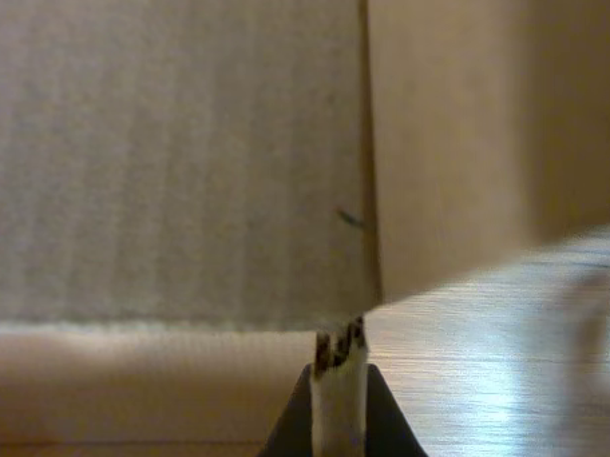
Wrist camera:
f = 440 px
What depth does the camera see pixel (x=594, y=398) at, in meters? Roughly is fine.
0.28 meters

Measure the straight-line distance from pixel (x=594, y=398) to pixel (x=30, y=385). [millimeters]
328 millimeters

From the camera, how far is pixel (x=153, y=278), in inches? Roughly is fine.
7 inches

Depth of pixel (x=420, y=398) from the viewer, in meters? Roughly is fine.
0.29 meters

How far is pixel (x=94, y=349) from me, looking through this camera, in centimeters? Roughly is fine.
18 centimeters

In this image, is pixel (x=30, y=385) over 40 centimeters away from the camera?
Nope

